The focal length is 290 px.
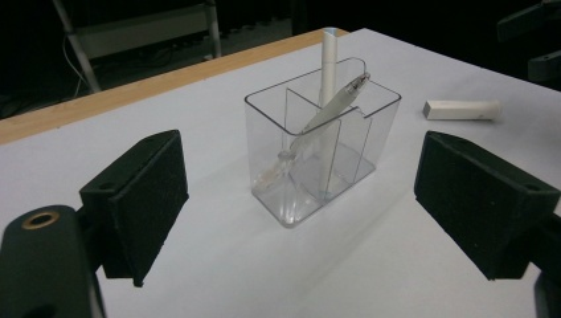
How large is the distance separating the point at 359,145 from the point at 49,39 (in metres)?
1.75

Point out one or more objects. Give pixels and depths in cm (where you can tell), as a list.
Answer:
- clear pen (327, 111)
- container (324, 159): 21.8 cm
- white pen (330, 68): 24.2 cm

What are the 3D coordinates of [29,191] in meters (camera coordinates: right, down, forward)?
(-0.241, 0.031, 0.274)

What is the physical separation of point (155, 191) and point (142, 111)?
34.1cm

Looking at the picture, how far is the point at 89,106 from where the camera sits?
1.362ft

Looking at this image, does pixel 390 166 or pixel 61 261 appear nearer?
pixel 61 261

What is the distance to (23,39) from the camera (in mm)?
1364

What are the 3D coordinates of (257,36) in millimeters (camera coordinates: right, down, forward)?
(-192, -1022, 2390)

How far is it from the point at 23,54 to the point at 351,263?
186.5cm

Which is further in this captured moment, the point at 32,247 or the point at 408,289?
the point at 408,289

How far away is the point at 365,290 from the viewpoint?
0.21 meters

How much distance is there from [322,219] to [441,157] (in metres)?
0.18

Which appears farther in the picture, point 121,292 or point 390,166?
point 390,166

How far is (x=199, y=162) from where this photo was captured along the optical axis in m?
0.31

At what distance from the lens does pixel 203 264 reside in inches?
8.81

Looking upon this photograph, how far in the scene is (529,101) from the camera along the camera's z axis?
0.42m

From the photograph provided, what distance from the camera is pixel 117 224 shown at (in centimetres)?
6.4

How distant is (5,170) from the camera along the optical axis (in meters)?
0.29
